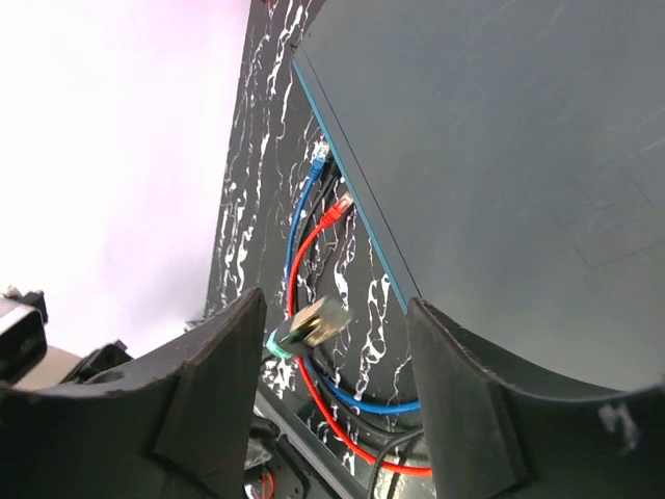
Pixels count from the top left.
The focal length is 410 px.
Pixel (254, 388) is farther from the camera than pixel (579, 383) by 55 millimeters.
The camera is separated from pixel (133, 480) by 61 millimeters.
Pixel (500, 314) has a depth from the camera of 243 millimeters.
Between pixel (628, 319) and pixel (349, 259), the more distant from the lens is pixel (349, 259).
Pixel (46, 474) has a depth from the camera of 44 millimeters.
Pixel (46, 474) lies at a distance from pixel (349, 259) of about 370 millimeters.
